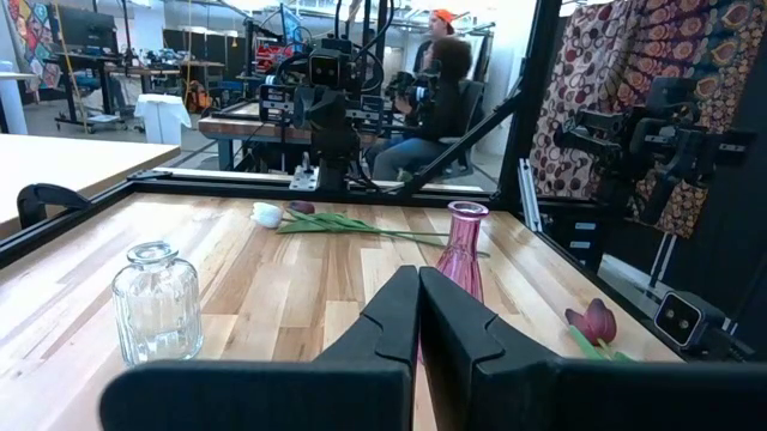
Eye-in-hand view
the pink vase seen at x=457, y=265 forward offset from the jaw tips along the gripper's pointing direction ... 20.3 centimetres.
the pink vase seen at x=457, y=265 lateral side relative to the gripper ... Right.
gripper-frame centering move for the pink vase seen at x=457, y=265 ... Right: 5.0 centimetres / down: 9.6 centimetres.
